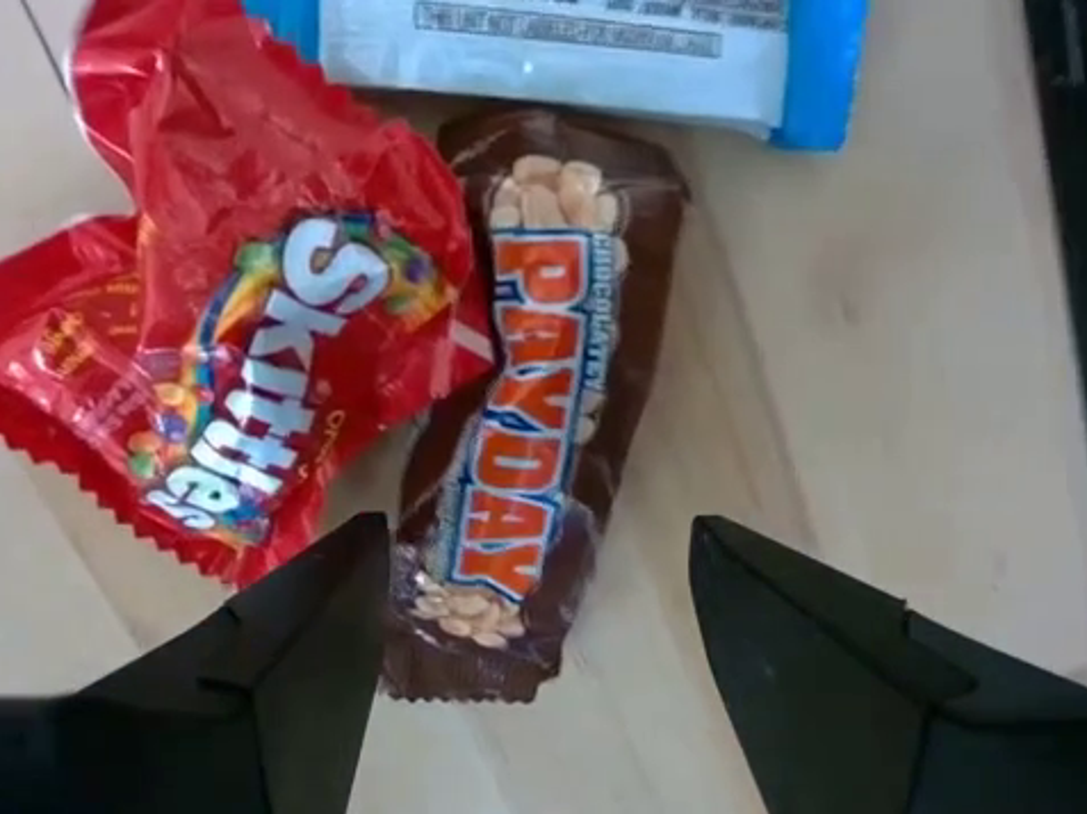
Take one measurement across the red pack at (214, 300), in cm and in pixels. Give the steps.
True span ≈ 7.0 cm
Edges: (89, 492), (350, 93)
Span in the image = √((350 - 89)² + (492 - 93)²) = 477 px
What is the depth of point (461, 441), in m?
0.11
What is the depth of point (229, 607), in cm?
7.5
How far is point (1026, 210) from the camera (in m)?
0.14
